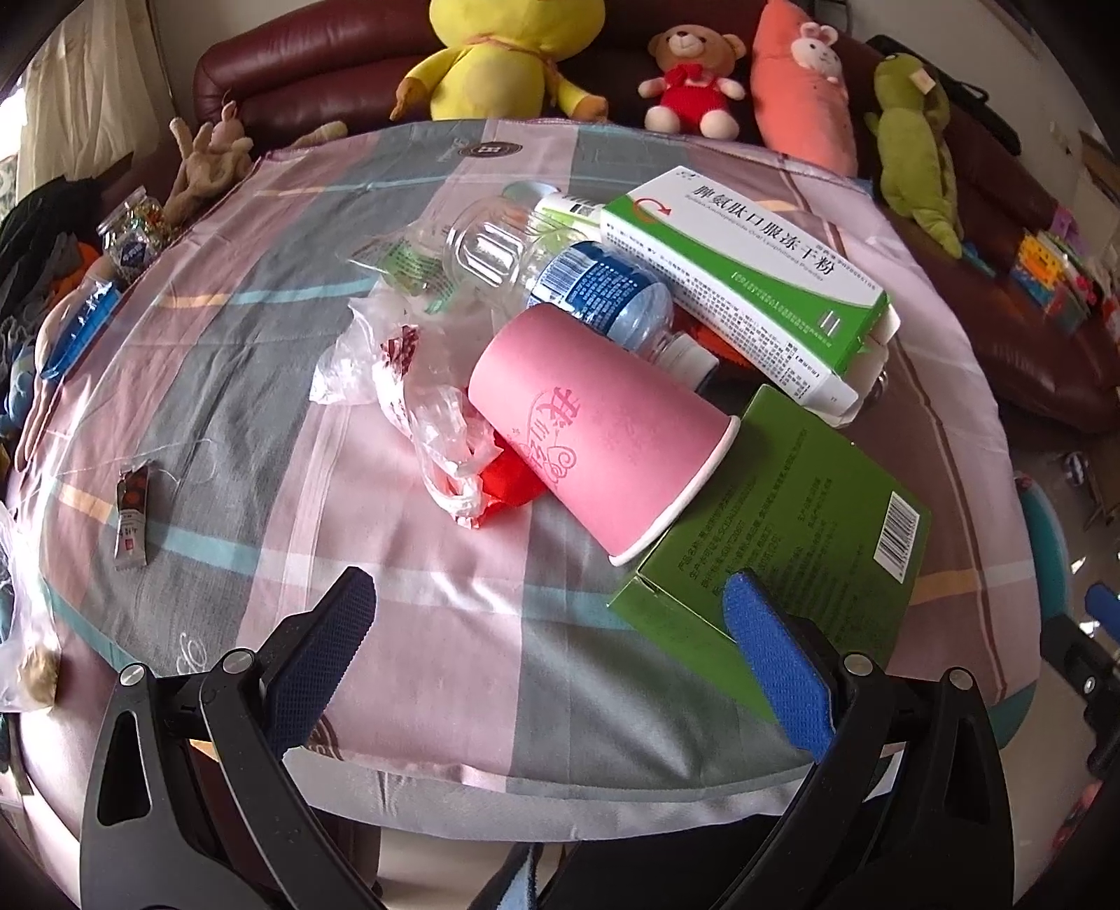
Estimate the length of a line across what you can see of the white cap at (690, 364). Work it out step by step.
Actual size: about 2.3 cm
Endpoints: (666, 345), (707, 377)
Size in pixels = sqrt((707 - 666)^2 + (377 - 345)^2) = 52 px
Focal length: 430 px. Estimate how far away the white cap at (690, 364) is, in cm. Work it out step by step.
Distance = focal length * actual size / size in pixels = 430 * 2.3 / 52 = 19.0 cm
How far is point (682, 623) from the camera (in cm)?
12.0
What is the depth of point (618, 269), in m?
0.182
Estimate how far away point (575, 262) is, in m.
0.185
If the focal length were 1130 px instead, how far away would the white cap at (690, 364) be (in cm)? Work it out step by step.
Distance = focal length * actual size / size in pixels = 1130 * 2.3 / 52 = 50.0 cm
